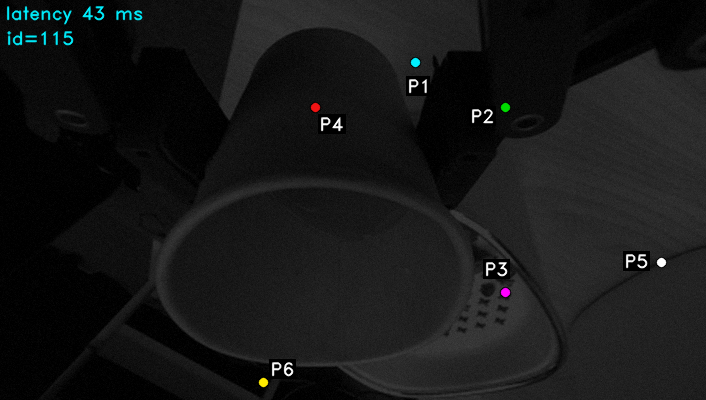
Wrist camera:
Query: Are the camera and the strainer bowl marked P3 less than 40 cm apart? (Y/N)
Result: Y
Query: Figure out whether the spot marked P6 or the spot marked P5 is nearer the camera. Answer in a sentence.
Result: The closer one is the spot marked P5.
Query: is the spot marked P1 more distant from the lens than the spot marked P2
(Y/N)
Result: Y
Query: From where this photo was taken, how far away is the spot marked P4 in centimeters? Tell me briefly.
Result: 7.0 cm.
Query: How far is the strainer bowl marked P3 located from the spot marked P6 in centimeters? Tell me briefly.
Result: ~204.4 cm
